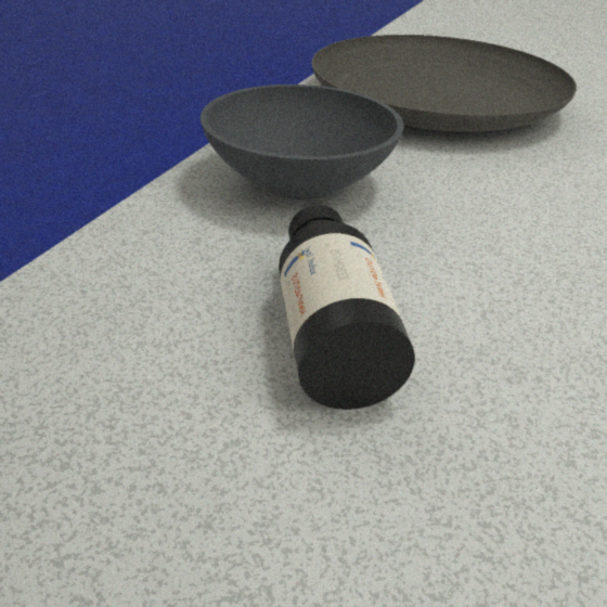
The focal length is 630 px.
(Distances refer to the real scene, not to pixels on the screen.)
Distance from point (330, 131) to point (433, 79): 212 millimetres
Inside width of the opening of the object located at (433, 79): 230 millimetres
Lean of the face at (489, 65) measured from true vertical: 59 degrees
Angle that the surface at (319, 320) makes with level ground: 40 degrees
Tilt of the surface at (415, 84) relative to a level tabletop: 0 degrees
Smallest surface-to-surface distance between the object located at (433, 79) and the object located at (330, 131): 39 millimetres
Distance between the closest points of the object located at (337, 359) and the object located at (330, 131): 41 millimetres
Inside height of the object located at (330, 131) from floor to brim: 40 millimetres
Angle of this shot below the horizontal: 37 degrees
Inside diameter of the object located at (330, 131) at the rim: 123 millimetres
